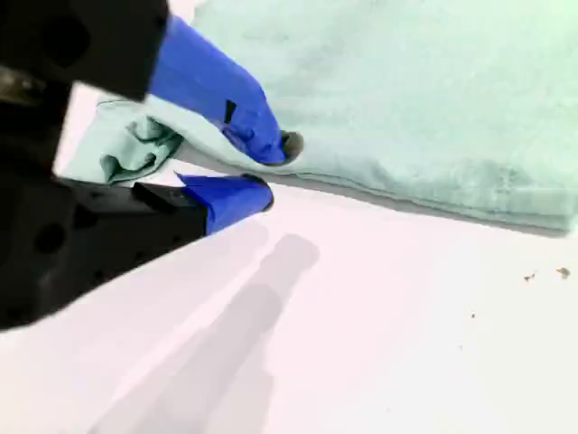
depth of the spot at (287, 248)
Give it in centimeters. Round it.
Somewhere near 15 cm.
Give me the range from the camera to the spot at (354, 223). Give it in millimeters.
It's 145 mm away.
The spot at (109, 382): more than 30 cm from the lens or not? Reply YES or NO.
NO
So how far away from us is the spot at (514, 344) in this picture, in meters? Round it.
The depth is 0.09 m.
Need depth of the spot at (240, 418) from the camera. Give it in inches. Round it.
The camera is 4 in from the spot at (240, 418).
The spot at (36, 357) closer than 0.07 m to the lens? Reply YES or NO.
NO
